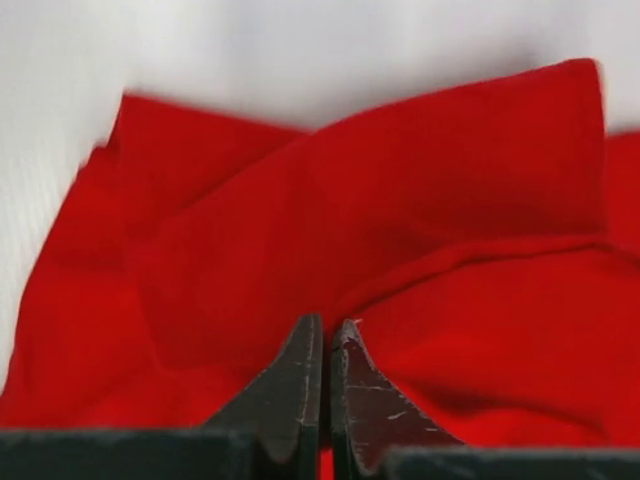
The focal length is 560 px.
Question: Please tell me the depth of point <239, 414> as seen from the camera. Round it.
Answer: 3 inches

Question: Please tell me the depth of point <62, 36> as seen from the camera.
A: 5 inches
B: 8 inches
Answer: B

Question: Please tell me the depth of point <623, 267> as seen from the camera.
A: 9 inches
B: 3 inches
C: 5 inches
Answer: A

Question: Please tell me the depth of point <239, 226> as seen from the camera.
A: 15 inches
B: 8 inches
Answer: B

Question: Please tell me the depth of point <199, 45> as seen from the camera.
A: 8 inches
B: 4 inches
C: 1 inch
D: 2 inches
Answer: A

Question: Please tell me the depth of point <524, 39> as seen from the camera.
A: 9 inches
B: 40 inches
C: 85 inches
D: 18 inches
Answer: A

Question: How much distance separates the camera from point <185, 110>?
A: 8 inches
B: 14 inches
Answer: A

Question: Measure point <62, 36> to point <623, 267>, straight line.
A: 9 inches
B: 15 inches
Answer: A

